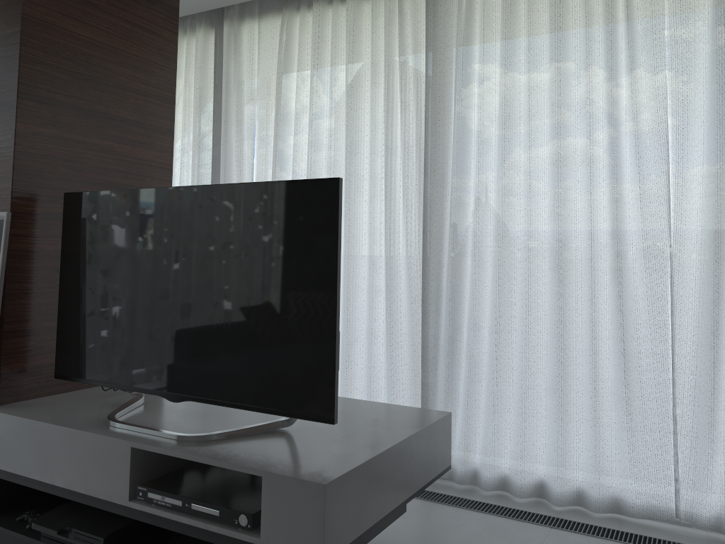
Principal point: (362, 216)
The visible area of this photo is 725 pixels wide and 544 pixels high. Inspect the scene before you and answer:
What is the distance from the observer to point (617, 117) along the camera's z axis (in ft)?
8.81

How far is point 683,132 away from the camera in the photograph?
2.58 metres

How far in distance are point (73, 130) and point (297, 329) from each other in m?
1.39

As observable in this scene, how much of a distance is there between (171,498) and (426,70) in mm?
2254

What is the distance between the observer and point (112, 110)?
272 cm

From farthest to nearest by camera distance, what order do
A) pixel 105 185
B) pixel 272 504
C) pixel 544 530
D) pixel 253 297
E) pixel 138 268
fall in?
1. pixel 105 185
2. pixel 544 530
3. pixel 138 268
4. pixel 253 297
5. pixel 272 504

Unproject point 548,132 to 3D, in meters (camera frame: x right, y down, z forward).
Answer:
(0.86, -0.38, 2.89)

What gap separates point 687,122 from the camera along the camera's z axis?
2577 mm

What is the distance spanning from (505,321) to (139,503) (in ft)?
5.62

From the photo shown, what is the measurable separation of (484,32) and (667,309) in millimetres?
1501

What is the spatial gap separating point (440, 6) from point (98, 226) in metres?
1.95

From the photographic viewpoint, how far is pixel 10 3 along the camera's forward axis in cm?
240

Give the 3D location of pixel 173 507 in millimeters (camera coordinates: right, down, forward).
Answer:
(-533, 820, 1761)

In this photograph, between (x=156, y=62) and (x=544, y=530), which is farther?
(x=156, y=62)

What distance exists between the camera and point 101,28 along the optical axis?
268 centimetres

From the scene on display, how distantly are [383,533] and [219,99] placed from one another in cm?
261

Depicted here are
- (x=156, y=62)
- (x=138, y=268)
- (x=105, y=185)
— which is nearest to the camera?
(x=138, y=268)

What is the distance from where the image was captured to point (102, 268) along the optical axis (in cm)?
227

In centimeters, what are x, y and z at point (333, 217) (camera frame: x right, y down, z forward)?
(-8, 0, 181)

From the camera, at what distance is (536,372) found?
281 centimetres

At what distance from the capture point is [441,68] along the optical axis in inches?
123

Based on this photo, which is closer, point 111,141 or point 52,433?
point 52,433

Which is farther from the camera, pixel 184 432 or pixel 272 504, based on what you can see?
pixel 184 432
